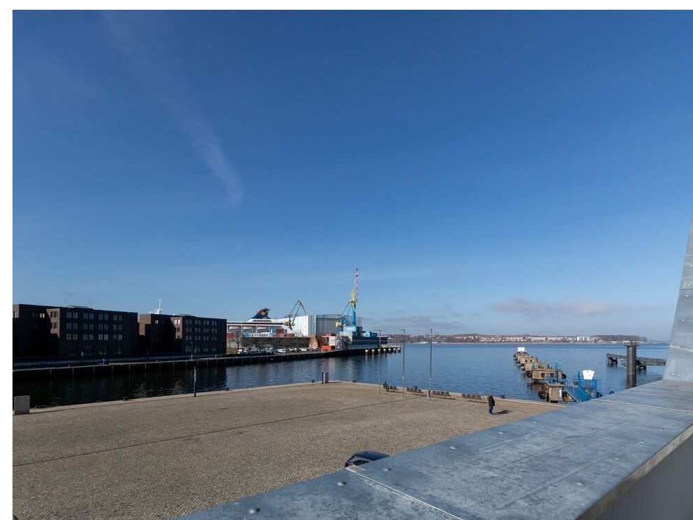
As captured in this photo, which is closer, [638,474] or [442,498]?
[442,498]

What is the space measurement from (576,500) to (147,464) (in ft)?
43.3

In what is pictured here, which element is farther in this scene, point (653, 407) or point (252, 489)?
point (252, 489)

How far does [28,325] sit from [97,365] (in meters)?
13.5

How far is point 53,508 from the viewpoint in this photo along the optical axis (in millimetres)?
9435

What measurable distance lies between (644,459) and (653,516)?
37.3 inches

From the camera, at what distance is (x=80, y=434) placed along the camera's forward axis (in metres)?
16.5

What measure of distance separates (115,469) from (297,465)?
5.18 metres

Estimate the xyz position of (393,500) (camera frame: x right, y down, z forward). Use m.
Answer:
(0.30, 1.56, 2.63)

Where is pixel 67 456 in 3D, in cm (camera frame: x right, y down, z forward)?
(-888, 628, 1362)

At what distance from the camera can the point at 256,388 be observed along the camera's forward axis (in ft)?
98.7

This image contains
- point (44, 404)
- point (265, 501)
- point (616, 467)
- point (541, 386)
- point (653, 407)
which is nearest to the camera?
point (265, 501)

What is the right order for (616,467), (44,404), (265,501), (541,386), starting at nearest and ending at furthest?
(265,501) → (616,467) → (44,404) → (541,386)

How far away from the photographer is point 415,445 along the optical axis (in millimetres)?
13742

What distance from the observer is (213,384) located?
175 ft

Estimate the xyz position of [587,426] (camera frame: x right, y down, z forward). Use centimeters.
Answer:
(278, 192, 463)

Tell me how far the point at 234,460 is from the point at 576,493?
12.0 m

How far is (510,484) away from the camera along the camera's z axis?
2.94 metres

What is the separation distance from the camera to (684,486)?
15.5 feet

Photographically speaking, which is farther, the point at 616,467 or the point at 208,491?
the point at 208,491

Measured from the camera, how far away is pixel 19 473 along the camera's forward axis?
1201 cm

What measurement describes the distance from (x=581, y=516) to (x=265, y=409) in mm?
20990

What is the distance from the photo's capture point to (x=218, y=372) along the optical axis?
6875cm
